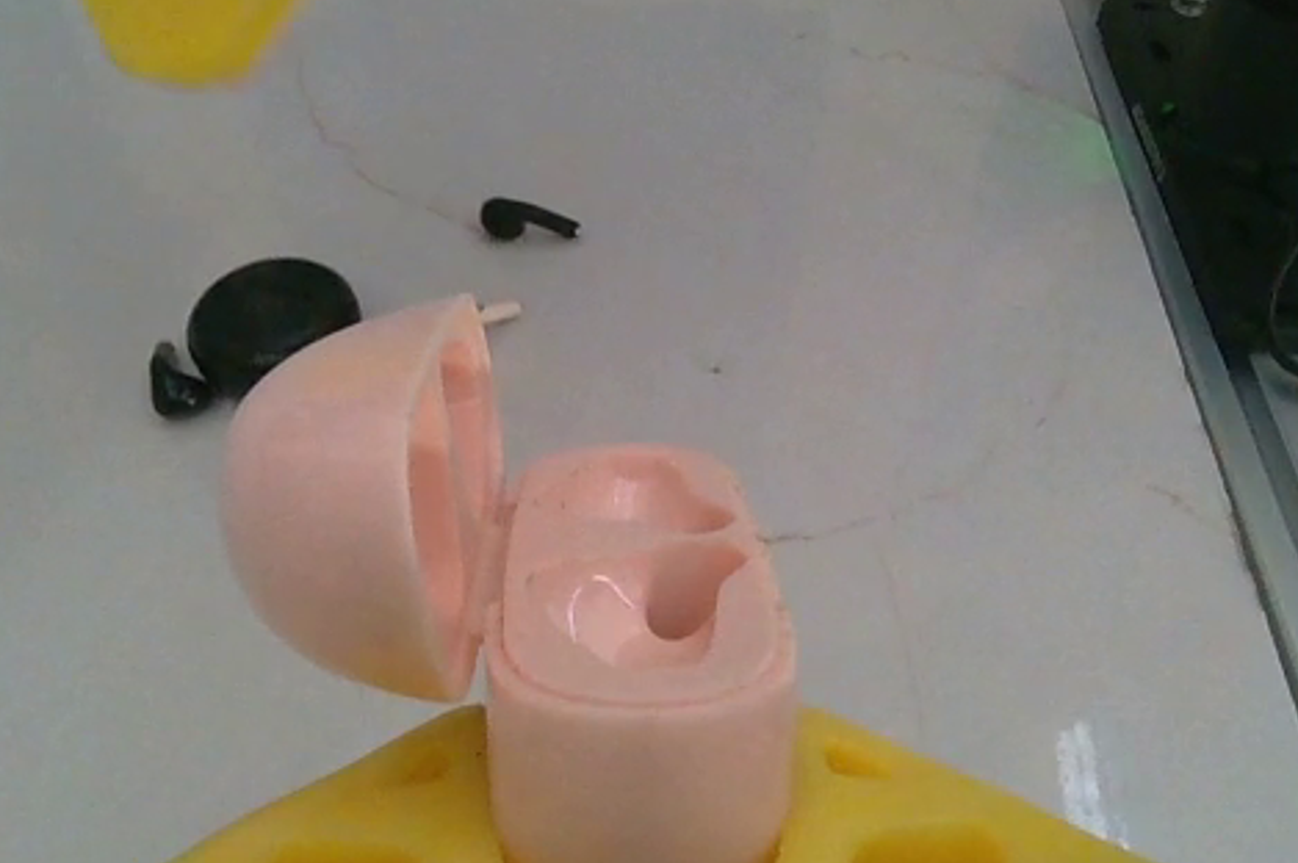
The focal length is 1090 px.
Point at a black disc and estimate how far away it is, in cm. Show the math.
Pixel: (280, 319)
Edges: (195, 360), (332, 271)
Apparent span = √((332 - 195)² + (360 - 271)²) = 163 px
True span ≈ 4.6 cm
Depth = focal length · true span / apparent span = 1090 · 4.6 / 163 = 30.8 cm
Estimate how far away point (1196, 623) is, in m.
0.264
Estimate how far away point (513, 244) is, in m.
0.361
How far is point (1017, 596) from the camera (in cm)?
27.0
